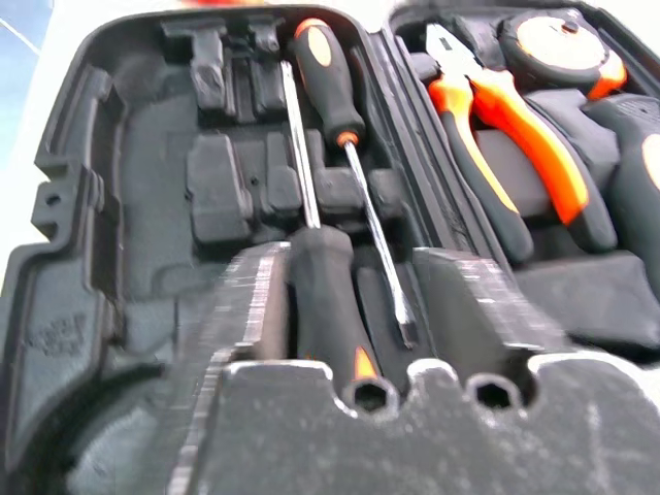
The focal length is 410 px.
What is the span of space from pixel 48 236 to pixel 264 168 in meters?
0.083

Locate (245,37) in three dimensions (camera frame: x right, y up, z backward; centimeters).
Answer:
(-4.3, 11.3, -21.9)

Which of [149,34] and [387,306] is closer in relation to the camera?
[387,306]

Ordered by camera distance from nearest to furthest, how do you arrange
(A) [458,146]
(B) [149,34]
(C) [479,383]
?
(C) [479,383] < (A) [458,146] < (B) [149,34]

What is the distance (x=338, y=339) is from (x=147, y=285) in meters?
0.075

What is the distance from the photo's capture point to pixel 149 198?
17.2 cm

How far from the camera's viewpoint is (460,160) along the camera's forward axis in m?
0.166

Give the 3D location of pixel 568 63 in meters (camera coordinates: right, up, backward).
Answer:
(0.124, 0.093, -0.206)

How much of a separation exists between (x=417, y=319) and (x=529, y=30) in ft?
0.593

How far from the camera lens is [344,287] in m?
0.136

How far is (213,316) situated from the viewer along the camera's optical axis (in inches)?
2.82

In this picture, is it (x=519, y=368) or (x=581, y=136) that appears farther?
(x=581, y=136)

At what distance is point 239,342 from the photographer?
0.069m

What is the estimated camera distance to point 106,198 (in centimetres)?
15.8

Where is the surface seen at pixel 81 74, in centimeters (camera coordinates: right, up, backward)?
(-11.0, 7.8, -18.4)

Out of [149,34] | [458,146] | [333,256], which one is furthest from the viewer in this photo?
[149,34]

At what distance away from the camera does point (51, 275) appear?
0.435 feet

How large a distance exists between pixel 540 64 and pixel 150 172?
0.645 ft

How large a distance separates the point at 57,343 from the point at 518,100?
204 mm

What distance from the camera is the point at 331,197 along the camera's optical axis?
15.6 cm

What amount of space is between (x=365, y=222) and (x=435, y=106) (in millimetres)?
73

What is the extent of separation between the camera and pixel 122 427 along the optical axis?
4.51 inches

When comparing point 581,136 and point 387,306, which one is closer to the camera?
point 387,306
